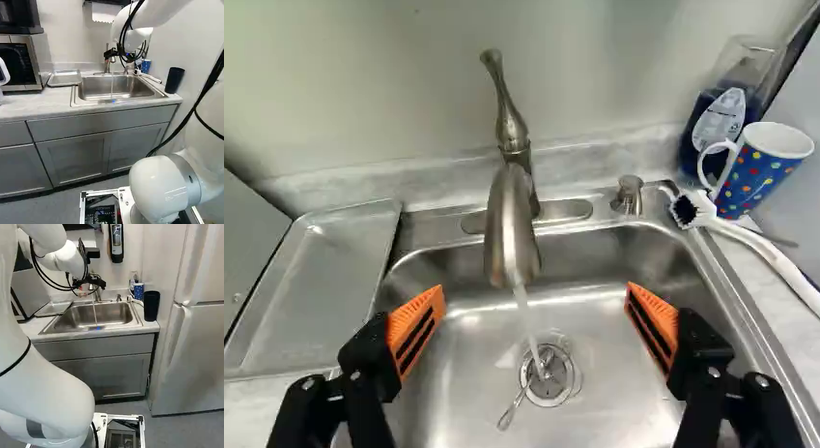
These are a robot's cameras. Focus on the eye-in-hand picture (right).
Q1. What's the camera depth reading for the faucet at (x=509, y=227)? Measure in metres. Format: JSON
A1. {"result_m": 0.194}

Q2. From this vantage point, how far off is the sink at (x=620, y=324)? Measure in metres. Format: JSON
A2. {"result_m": 0.497}

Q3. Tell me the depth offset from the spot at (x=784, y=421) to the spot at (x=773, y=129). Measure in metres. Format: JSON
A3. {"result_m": 0.247}

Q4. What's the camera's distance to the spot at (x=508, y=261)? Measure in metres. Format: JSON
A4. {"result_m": 0.188}

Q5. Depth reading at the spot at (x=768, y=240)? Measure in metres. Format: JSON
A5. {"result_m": 0.335}

